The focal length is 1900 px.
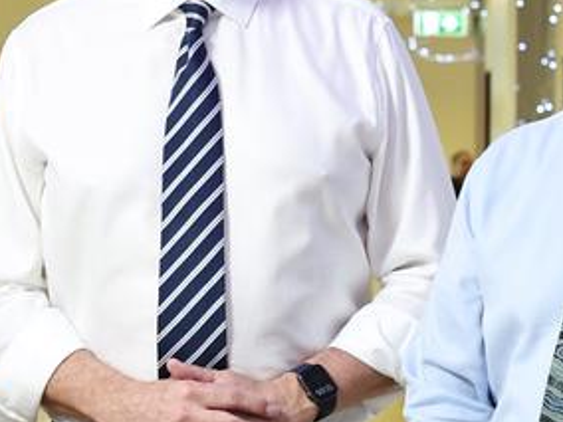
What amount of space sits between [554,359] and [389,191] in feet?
1.55

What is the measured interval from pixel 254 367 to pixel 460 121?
767 inches

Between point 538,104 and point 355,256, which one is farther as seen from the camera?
point 538,104

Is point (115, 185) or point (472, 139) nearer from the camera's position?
point (115, 185)

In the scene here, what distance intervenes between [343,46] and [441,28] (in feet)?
59.3

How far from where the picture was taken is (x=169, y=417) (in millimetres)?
2308

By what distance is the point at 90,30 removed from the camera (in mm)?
2554

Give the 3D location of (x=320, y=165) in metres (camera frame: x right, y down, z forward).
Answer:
(0.05, -0.06, 2.46)

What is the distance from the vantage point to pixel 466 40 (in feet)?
69.7

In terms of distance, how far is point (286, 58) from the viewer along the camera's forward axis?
99.9 inches

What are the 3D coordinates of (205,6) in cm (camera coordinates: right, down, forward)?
(-10, -27, 252)

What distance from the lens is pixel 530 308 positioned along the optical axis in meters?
2.14

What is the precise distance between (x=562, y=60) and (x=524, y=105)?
0.45 m

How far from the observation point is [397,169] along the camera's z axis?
8.23 ft

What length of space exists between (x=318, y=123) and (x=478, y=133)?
62.0ft

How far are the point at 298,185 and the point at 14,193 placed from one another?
384 millimetres

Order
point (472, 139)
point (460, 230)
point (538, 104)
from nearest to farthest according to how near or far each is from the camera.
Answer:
point (460, 230) → point (538, 104) → point (472, 139)

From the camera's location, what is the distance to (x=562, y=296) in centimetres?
213

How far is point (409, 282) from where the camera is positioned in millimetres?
2486

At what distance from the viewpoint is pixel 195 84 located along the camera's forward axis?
98.1 inches

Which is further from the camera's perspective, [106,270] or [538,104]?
[538,104]

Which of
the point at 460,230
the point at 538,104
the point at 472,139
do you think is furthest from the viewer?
the point at 472,139

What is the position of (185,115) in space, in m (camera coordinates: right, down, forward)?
(-0.13, -0.12, 2.47)
